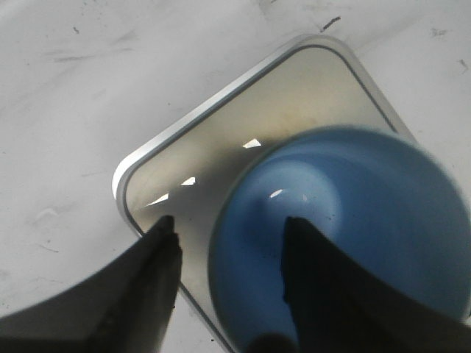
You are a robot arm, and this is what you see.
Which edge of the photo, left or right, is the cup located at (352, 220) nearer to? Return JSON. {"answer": "right"}
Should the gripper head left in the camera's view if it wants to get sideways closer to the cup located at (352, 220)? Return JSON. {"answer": "no"}
